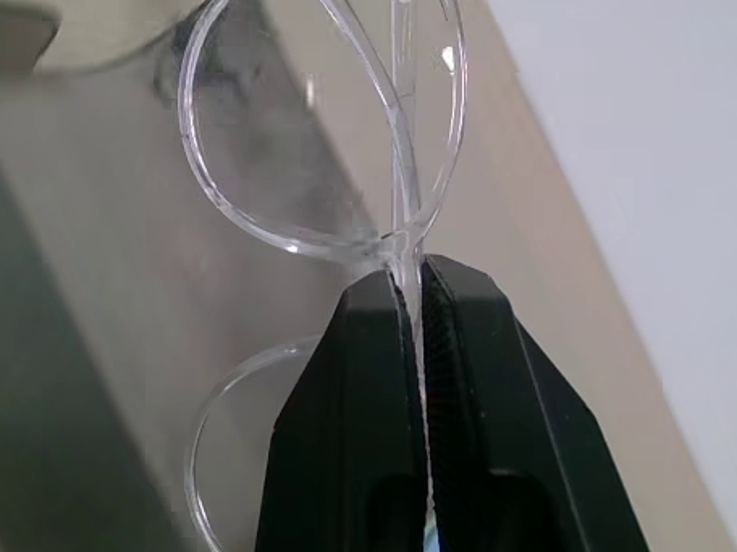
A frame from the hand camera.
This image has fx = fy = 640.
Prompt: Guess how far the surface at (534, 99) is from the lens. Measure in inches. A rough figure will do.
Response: Looking through the camera, the surface at (534, 99) is about 20 in away.

